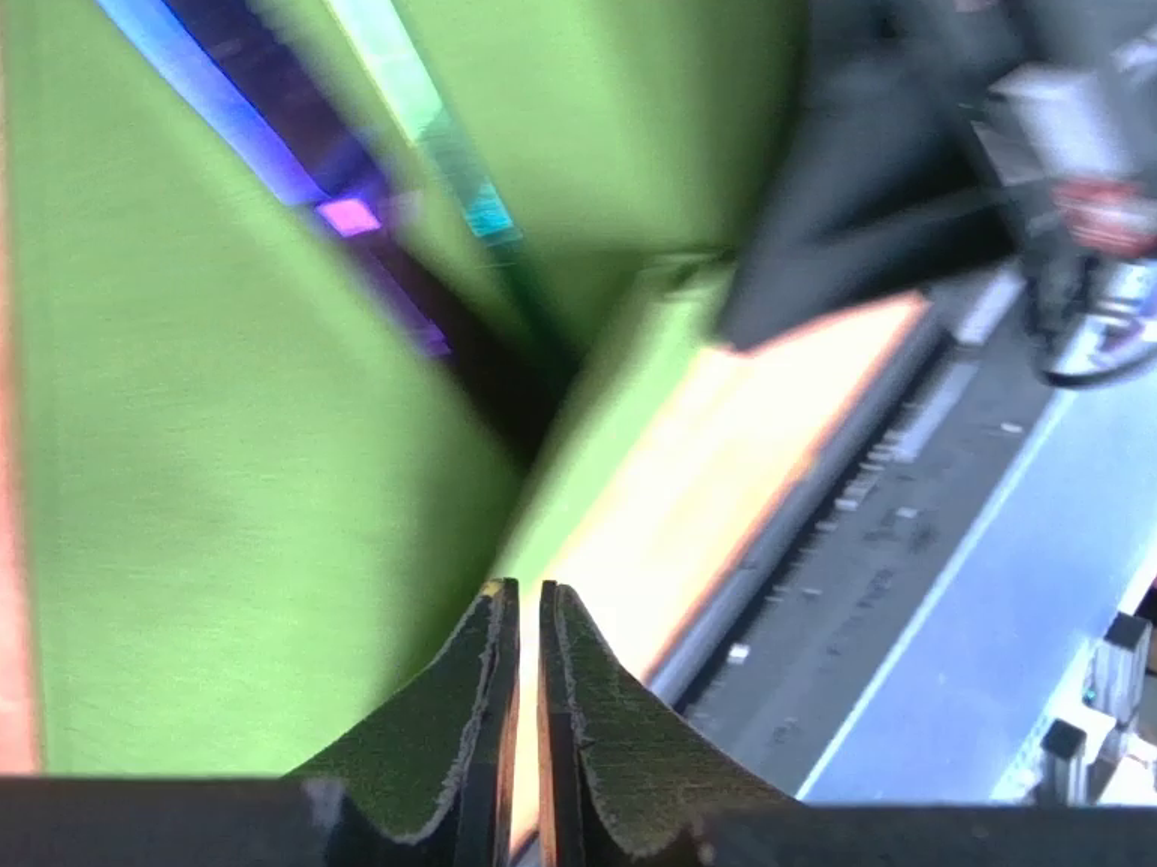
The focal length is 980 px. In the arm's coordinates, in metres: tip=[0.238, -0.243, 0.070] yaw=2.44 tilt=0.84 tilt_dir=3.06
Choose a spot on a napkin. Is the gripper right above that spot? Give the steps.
Napkin: at (214, 430)
Where the gripper would land: (312, 479)
Offset right in the image ≈ -0.020 m
Offset up in the image ≈ 0.016 m
Image right, in the arm's axes = (cos(yaw), sin(yaw)) = (cos(2.44), sin(2.44)) = (-0.764, 0.645)
Image up, in the arm's axes = (-sin(yaw), cos(yaw)) = (-0.645, -0.764)
Move = offset right × image right + offset up × image up = -0.020 × (-0.764, 0.645) + 0.016 × (-0.645, -0.764) = (0.005, -0.025) m
Goal = tip + move = (0.238, -0.243) + (0.005, -0.025) = (0.243, -0.268) m
Length of the move = √(0.005² + (-0.025)²) = 0.025 m
Lined up (within 0.02 m)? 0.025 ≥ 0.02, so no
